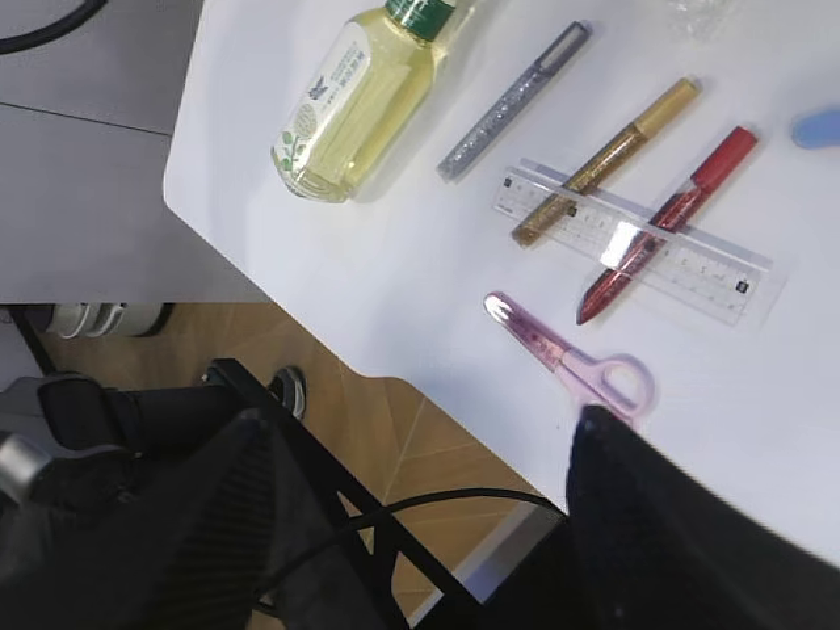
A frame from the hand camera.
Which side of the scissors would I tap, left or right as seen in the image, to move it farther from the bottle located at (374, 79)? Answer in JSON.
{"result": "left"}
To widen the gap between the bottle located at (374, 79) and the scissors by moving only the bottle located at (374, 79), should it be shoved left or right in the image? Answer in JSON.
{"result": "left"}
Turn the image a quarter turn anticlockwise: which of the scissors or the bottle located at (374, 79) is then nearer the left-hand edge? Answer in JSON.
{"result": "the bottle"}
